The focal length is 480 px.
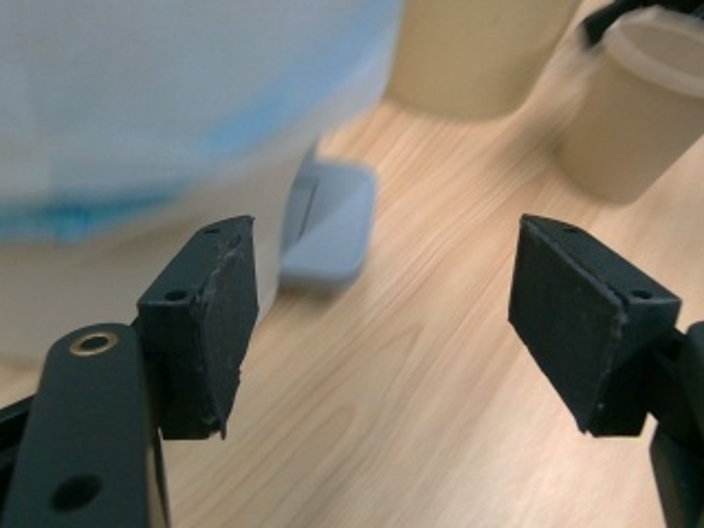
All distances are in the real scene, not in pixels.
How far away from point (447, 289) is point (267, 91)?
15.8 centimetres

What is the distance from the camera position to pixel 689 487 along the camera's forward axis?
6.3 cm

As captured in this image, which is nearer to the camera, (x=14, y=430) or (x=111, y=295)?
(x=14, y=430)

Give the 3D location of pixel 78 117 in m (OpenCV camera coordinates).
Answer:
(-0.044, -0.024, 0.077)

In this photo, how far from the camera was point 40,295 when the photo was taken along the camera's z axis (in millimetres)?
145

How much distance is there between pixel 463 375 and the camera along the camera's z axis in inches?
7.98

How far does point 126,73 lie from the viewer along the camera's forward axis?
76 millimetres

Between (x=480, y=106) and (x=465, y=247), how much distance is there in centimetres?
11.5

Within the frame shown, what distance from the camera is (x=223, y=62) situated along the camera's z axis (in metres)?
0.08

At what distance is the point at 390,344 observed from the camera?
208 millimetres

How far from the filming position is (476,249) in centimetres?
24.9

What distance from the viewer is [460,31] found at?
26.9cm

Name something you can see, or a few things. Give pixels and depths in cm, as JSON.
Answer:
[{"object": "cup", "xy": [661, 104], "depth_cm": 22.9}, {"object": "pedal", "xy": [328, 221], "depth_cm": 20.5}]

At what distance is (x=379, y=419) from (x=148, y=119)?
0.467ft

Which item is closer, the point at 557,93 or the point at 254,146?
the point at 254,146

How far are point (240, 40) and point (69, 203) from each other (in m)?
0.04

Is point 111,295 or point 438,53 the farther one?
point 438,53

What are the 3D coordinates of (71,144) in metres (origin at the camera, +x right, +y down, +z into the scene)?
(-0.047, -0.020, 0.079)
